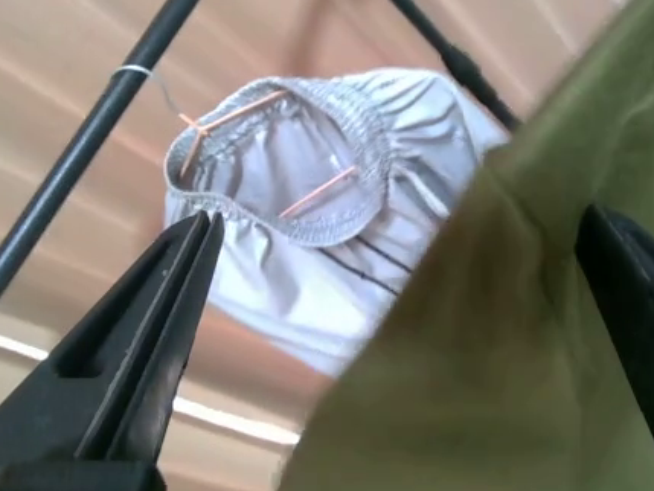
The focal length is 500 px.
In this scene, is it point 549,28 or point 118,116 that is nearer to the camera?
point 118,116

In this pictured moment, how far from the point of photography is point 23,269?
0.626 m

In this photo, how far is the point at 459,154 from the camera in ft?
1.646

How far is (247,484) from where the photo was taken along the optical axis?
2.861ft

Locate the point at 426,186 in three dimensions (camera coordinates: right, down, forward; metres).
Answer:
(0.097, -0.058, 0.491)

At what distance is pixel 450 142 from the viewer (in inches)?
19.35

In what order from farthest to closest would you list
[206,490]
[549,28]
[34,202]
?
[549,28] > [206,490] > [34,202]

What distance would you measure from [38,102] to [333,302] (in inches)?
16.55

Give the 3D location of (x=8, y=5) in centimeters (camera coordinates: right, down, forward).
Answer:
(-34.4, -26.1, 56.9)

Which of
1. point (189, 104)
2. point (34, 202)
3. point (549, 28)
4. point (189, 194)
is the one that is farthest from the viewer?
point (549, 28)

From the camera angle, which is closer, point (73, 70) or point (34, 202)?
point (34, 202)

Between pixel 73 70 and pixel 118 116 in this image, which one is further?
pixel 73 70

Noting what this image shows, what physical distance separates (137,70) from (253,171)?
15.8 centimetres

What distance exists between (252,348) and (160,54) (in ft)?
1.586

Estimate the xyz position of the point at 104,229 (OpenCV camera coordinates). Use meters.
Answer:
(-0.275, -0.020, 0.643)

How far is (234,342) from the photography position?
0.795 metres

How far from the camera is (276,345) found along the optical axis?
2.546ft

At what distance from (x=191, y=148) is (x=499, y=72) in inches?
26.88

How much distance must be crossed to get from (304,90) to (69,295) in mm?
415

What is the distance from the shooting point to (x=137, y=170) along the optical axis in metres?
0.664

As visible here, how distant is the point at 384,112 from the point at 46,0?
420 millimetres

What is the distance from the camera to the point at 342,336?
70.5 cm

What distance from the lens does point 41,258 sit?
63.8 centimetres
